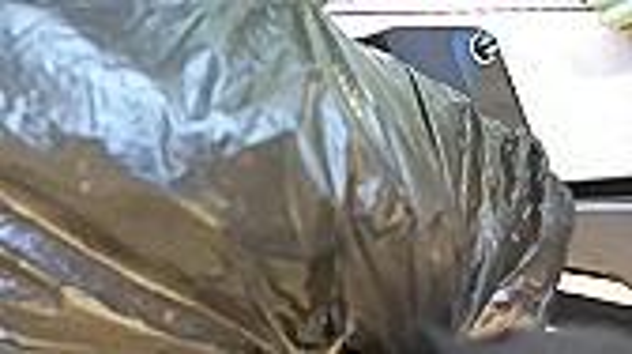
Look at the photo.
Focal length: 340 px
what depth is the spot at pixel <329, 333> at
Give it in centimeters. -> 13.3 cm
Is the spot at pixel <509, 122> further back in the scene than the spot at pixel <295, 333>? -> yes
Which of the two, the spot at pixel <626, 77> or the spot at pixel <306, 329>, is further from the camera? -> the spot at pixel <626, 77>
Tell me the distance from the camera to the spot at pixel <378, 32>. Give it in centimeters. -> 56.4 cm
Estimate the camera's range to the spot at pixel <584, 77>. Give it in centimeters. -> 118.1 cm
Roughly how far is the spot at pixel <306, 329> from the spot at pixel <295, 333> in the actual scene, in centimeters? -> 0.5 cm
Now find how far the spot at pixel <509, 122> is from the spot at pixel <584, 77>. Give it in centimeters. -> 87.9 cm
